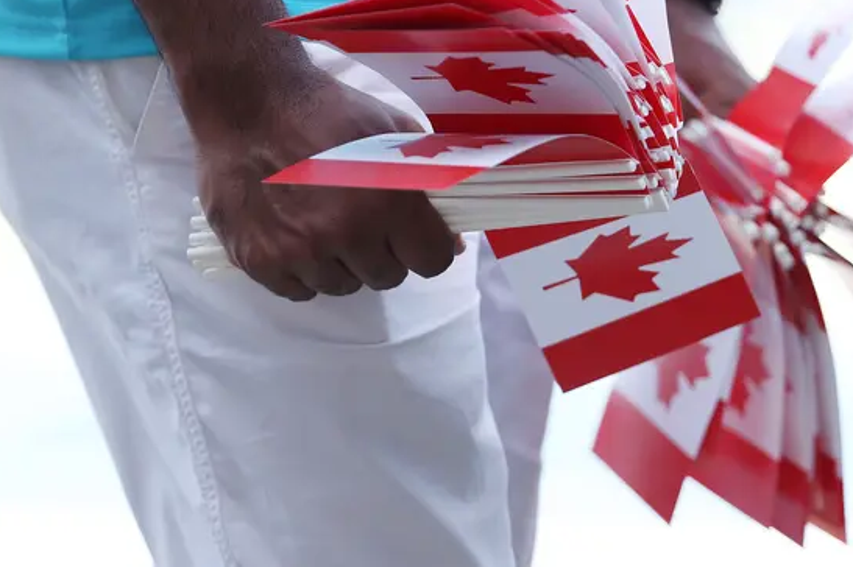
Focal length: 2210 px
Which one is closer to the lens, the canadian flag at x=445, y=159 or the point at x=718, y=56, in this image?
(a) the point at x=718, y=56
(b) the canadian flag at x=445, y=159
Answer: (b)
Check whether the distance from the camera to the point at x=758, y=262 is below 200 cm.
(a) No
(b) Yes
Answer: (b)
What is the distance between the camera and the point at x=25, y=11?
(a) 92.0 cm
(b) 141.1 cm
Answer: (a)
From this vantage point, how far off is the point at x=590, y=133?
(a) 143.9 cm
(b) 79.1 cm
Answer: (b)
